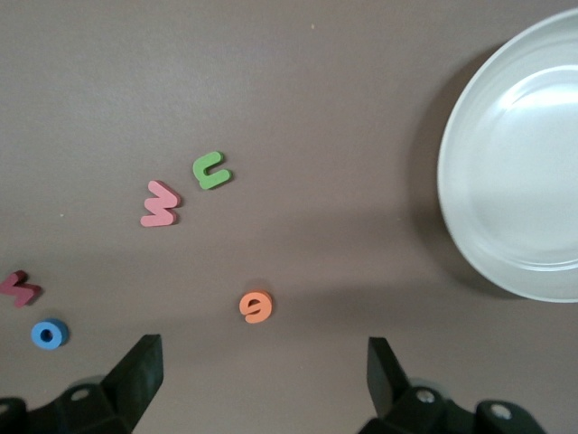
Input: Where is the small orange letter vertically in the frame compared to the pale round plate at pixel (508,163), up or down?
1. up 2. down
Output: 2. down
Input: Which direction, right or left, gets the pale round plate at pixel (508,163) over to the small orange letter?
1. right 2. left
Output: 2. left
